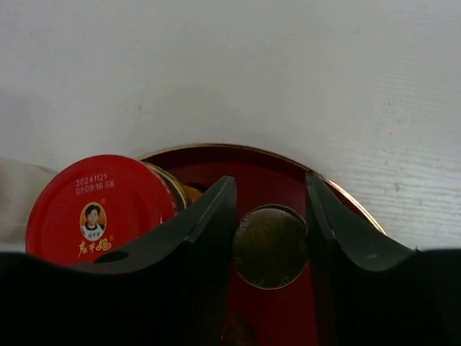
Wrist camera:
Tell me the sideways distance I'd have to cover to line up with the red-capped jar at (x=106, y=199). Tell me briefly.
For the red-capped jar at (x=106, y=199): 0.070 meters left.
